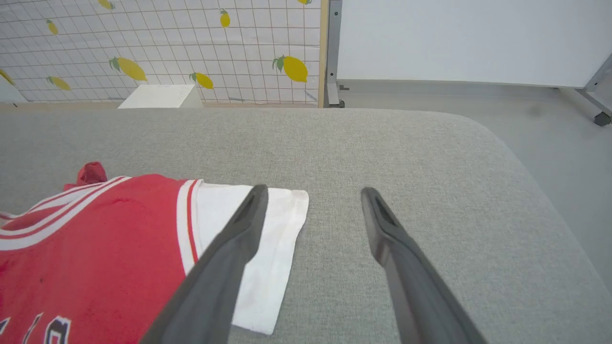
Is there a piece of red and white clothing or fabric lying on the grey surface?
Yes, a red and white piece of fabric is lying on the left side of the grey surface.
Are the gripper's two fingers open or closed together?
The two fingers are open, with a gap between them.
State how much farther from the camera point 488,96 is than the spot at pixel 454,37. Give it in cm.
17.8 cm.
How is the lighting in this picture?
Bright, even indoor lighting.
